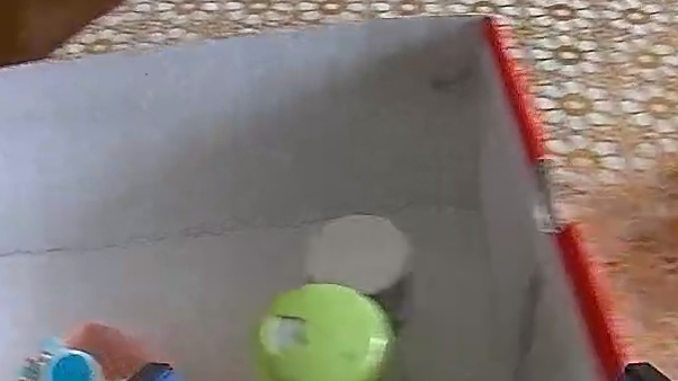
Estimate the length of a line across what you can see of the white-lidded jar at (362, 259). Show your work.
True size ~ 4.0 cm
Endpoints: (316, 231), (409, 287)
Size in the image = sqrt((409 - 316)**2 + (287 - 231)**2) = 109 px
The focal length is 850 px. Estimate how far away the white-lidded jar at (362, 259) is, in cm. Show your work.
Distance = focal length * true size / size in the image = 850 * 4.0 / 109 = 31.2 cm
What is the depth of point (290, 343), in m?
0.250
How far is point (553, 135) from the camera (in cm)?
43.7
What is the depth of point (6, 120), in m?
0.329
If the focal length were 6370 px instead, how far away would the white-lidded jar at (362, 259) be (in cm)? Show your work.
Distance = focal length * true size / size in the image = 6370 * 4.0 / 109 = 233.8 cm
